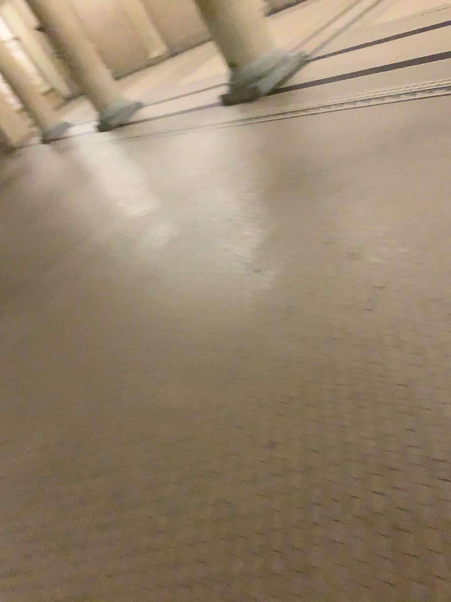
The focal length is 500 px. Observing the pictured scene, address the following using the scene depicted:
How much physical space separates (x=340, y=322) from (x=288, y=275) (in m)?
0.51

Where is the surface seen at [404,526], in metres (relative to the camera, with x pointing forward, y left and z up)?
(1.19, -0.43, -0.55)

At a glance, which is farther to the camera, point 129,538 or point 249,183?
point 249,183

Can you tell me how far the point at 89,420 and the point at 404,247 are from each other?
1.56 m

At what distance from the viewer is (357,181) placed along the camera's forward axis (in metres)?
2.72

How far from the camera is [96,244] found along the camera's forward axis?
436 cm

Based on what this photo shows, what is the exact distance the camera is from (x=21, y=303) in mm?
4121

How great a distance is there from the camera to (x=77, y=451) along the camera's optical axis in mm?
2113

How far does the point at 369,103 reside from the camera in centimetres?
359

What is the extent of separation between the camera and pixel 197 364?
2.15 meters

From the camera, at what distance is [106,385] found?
7.91 ft

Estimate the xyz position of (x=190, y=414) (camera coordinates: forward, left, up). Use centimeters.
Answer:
(192, 13, -46)

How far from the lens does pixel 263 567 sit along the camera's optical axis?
1.29m

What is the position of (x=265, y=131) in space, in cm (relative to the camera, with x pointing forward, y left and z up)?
(442, -37, 144)

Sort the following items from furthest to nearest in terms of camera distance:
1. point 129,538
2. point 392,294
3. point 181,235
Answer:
point 181,235
point 392,294
point 129,538

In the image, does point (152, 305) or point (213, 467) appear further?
point (152, 305)

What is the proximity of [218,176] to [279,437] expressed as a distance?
2.88 meters

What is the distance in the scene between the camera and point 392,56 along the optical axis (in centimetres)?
419

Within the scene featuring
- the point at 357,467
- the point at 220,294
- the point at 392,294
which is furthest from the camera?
the point at 220,294

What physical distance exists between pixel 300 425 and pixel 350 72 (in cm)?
381

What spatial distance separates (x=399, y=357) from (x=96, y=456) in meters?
1.24

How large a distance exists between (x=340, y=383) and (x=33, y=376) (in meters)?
1.96

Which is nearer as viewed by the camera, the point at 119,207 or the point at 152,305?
the point at 152,305
